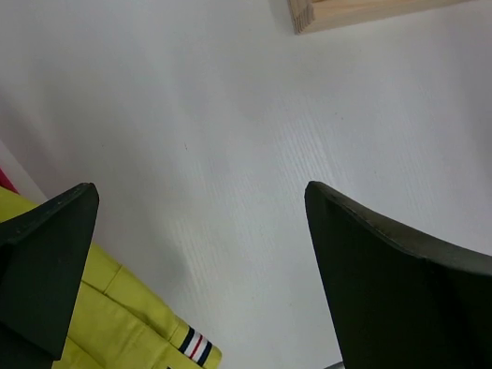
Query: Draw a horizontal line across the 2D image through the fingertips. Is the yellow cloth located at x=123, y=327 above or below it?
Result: below
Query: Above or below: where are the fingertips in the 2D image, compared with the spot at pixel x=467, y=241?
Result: above
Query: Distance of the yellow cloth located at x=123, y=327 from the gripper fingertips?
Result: 14.8 centimetres
